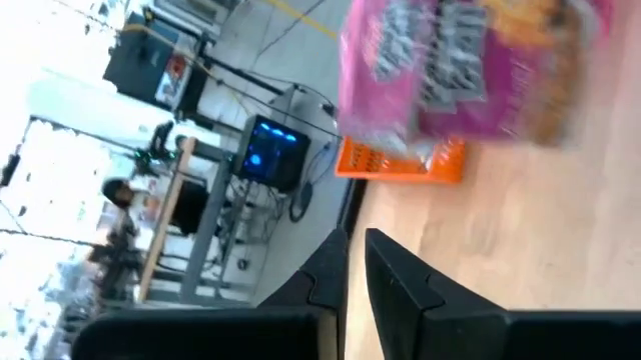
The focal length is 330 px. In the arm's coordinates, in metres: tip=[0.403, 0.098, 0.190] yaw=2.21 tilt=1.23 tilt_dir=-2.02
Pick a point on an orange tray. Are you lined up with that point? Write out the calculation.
Orange tray: pixel (364, 163)
Going straight down, the gripper lands at: (586, 324)
Gap right in the image: about -0.152 m
Gap up in the image: about 0.219 m
Image right, in the arm's axes = (cos(yaw), sin(yaw)) = (cos(2.21), sin(2.21)) = (-0.597, 0.803)
Image up, in the arm's axes = (-sin(yaw), cos(yaw)) = (-0.803, -0.597)
Move = gap right * image right + gap up * image up = -0.152 * (-0.597, 0.803) + 0.219 * (-0.803, -0.597) = (-0.085, -0.253) m
Target = tip + move = (0.403, 0.098) + (-0.085, -0.253) = (0.318, -0.155) m
Length of the move = sqrt((-0.085)^2 + (-0.253)^2) = 0.267 m
Lined up (within 0.02 m)? 0.267 >= 0.02, so no
